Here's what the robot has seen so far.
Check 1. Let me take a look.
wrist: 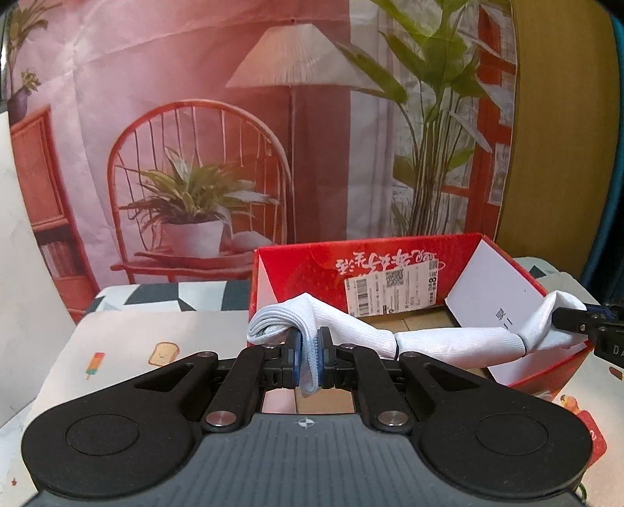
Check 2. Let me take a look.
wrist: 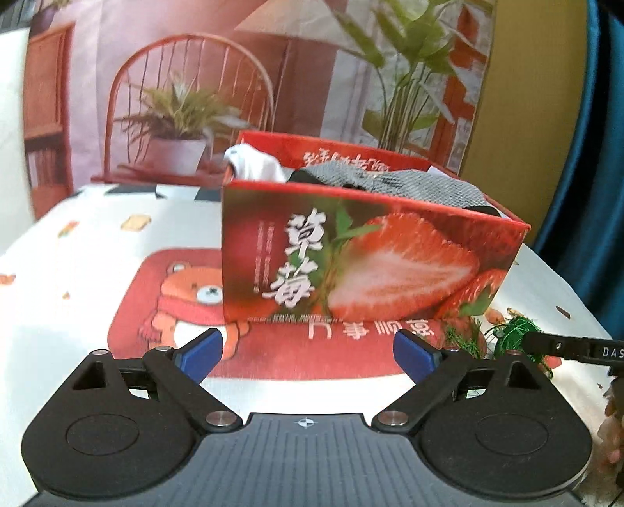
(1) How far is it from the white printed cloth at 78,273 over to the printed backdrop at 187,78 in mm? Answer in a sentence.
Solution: distance from the white printed cloth at 78,273 to the printed backdrop at 187,78 is roughly 469 mm
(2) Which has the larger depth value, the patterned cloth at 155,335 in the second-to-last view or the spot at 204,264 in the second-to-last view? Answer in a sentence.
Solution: In terms of distance to the camera, between the patterned cloth at 155,335 in the second-to-last view and the spot at 204,264 in the second-to-last view the larger belongs to the spot at 204,264 in the second-to-last view.
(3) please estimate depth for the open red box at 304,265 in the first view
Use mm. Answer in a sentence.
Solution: The depth of the open red box at 304,265 in the first view is 336 mm.
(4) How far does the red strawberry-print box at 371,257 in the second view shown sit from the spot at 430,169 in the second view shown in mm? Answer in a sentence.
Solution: As the crow flies, the spot at 430,169 in the second view shown to the red strawberry-print box at 371,257 in the second view shown is 280 mm.
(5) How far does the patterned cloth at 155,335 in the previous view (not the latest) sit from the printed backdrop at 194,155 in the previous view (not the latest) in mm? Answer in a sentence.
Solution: The actual distance between the printed backdrop at 194,155 in the previous view (not the latest) and the patterned cloth at 155,335 in the previous view (not the latest) is close to 328 mm.
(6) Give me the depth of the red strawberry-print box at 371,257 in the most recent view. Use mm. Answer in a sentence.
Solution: The photo places the red strawberry-print box at 371,257 in the most recent view at a depth of 232 mm.
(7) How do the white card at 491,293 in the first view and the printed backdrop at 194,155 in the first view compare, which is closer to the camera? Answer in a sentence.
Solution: Between the white card at 491,293 in the first view and the printed backdrop at 194,155 in the first view, the lens is nearest to the white card.
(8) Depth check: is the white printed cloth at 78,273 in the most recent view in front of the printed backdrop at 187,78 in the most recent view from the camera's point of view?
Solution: yes
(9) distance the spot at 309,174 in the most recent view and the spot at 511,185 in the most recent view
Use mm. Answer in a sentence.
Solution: Taking depth into account, the spot at 309,174 in the most recent view and the spot at 511,185 in the most recent view are 641 mm apart.
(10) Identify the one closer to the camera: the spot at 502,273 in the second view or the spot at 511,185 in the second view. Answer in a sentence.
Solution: Weighing the spot at 502,273 in the second view against the spot at 511,185 in the second view for camera distance, the nearer is the spot at 502,273 in the second view.
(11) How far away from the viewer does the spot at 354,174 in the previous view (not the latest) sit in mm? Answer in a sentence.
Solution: From the lens, the spot at 354,174 in the previous view (not the latest) is about 538 mm away.
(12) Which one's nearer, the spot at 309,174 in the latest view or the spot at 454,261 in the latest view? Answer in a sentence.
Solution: From the camera's viewpoint, the closer of the spot at 309,174 in the latest view and the spot at 454,261 in the latest view is the spot at 454,261 in the latest view.
